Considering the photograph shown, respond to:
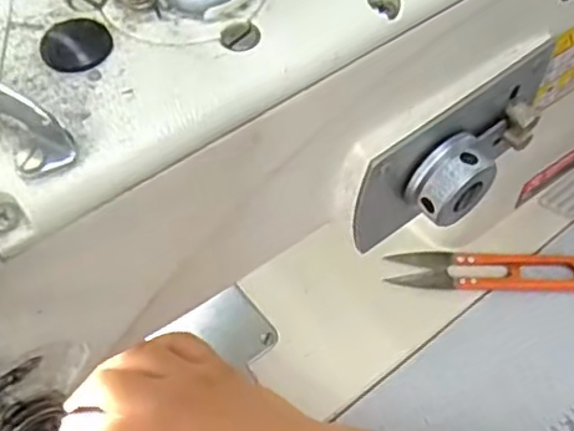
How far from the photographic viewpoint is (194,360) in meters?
0.37

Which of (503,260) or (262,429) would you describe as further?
(503,260)

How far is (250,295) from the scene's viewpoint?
0.42m

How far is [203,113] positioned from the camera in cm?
20.6

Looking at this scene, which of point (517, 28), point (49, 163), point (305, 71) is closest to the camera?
point (49, 163)

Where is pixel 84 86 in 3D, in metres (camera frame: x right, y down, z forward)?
(-0.058, -0.037, 0.208)

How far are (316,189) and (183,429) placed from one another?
136 millimetres

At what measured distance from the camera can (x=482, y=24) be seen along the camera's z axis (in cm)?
26.6

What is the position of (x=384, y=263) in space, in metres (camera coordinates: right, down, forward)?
(0.058, 0.029, 0.432)

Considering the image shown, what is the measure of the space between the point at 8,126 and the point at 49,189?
0.02 meters

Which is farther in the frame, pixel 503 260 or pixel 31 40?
pixel 503 260

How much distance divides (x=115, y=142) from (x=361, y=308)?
0.25 metres

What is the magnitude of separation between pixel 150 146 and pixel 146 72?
0.02m

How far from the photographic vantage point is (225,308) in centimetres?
41.3

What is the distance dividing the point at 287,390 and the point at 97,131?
23.5 cm

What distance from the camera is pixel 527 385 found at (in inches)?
15.24

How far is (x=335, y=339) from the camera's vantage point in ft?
1.35

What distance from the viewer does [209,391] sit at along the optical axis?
13.67 inches

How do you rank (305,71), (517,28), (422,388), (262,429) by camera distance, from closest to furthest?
(305,71) → (517,28) → (262,429) → (422,388)

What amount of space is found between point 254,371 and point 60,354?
16.1 cm

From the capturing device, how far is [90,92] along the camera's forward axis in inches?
8.13

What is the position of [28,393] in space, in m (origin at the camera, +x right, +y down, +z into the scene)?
(-0.092, 0.063, 0.257)

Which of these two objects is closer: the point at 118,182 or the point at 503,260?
the point at 118,182
